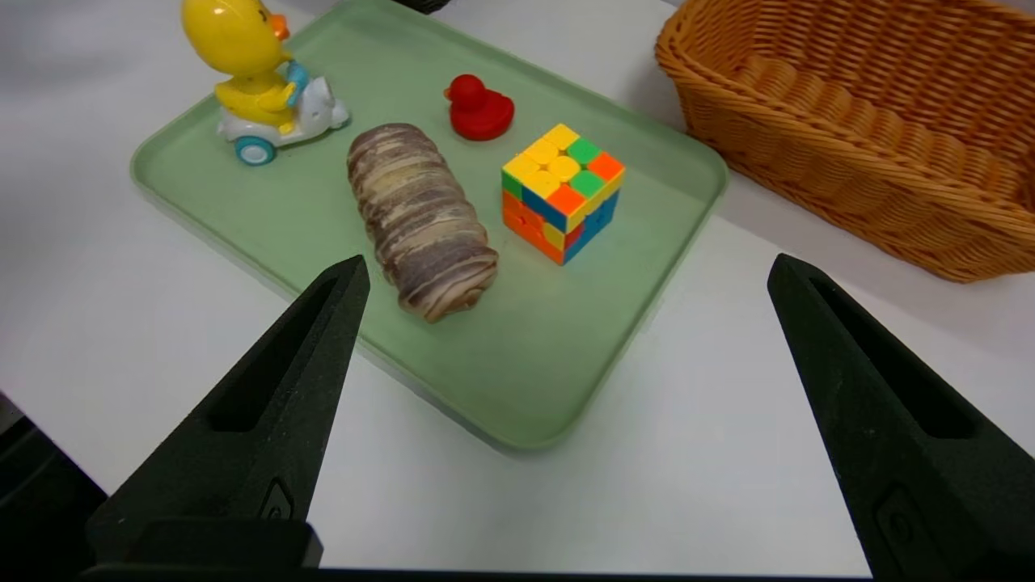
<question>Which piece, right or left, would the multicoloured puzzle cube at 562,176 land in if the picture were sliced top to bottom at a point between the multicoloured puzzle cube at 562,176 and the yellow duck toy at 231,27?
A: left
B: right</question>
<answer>B: right</answer>
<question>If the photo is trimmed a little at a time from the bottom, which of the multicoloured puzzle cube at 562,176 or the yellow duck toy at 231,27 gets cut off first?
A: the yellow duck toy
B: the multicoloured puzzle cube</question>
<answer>B: the multicoloured puzzle cube</answer>
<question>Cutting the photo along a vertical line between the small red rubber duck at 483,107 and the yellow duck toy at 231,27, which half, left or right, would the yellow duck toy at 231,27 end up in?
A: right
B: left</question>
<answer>B: left</answer>
